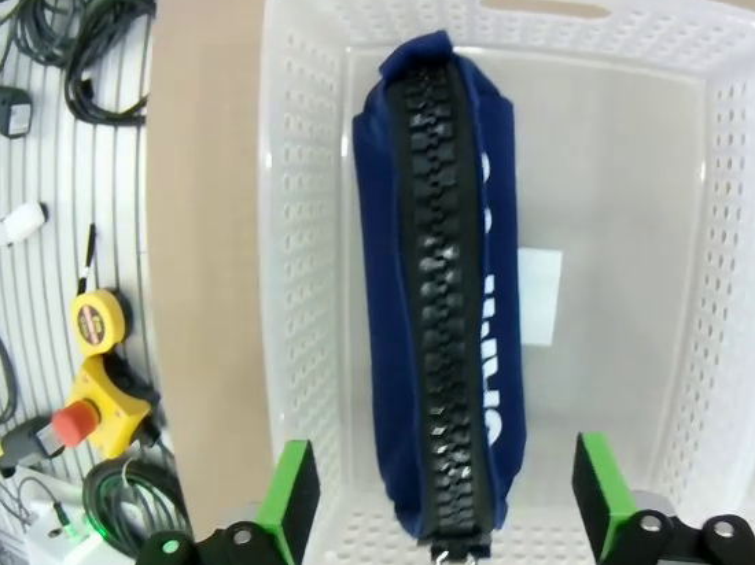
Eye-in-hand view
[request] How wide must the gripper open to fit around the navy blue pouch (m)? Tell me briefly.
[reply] Just about 0.07 m.
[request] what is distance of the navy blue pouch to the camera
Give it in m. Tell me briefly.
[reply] Around 0.15 m.
